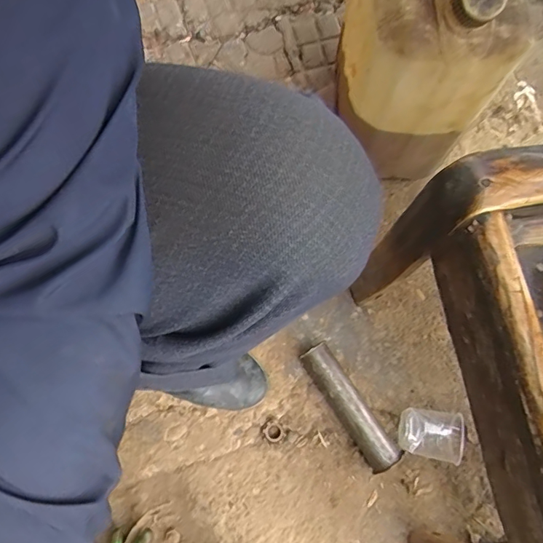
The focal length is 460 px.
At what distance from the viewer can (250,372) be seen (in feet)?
1.969

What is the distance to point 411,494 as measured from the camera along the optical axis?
600 mm

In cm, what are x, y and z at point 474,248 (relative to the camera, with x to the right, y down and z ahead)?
(16.8, -1.9, 38.0)

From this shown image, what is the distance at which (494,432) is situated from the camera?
0.388 m

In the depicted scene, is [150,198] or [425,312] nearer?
[150,198]

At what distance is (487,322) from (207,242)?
0.262m

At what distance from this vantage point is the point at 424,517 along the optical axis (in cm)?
59.0

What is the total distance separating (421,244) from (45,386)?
1.185ft

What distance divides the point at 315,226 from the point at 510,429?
10.54 inches

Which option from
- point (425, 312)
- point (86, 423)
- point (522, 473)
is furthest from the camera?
point (425, 312)

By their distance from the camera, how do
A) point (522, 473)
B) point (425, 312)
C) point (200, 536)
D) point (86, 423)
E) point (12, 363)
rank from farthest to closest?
1. point (425, 312)
2. point (200, 536)
3. point (522, 473)
4. point (86, 423)
5. point (12, 363)

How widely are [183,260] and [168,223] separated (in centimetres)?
2.1

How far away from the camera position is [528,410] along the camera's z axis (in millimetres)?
342

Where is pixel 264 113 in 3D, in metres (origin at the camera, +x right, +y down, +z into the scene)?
(-0.003, -0.080, 0.231)

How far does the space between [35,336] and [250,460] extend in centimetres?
45.9

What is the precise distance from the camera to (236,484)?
23.49 inches

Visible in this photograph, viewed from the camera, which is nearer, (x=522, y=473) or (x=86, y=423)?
(x=86, y=423)

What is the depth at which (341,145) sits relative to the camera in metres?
0.238

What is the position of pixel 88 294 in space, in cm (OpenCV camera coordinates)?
(-8.8, 1.1, 22.0)

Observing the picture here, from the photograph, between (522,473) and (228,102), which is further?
(522,473)

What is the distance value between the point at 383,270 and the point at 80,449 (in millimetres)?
407

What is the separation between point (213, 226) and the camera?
225mm

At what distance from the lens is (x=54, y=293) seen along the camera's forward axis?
0.689ft
